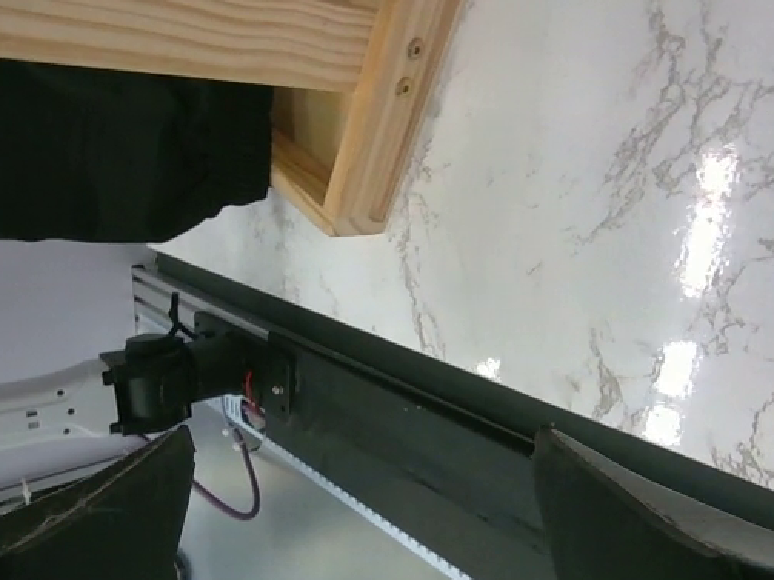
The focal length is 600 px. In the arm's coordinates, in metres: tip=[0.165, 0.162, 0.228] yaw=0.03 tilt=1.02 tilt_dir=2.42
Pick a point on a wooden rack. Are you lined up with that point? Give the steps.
Wooden rack: at (353, 56)
Spot straight below the gripper: (715, 326)
Error right in the picture ≈ -0.194 m
Error up in the picture ≈ 0.144 m
Picture right, in the arm's axes = (cos(yaw), sin(yaw)) = (cos(0.03), sin(0.03)) = (1.000, 0.030)
Picture up, in the arm's axes = (-sin(yaw), cos(yaw)) = (-0.030, 1.000)
Move = error right × picture right + error up × picture up = -0.194 × (1.000, 0.030) + 0.144 × (-0.030, 1.000) = (-0.198, 0.138) m
New position = tip + move = (0.165, 0.162) + (-0.198, 0.138) = (-0.033, 0.300) m
Distance to move = √((-0.198)² + 0.138²) = 0.241 m
Lined up (within 0.02 m)? 0.241 ≥ 0.02, so no
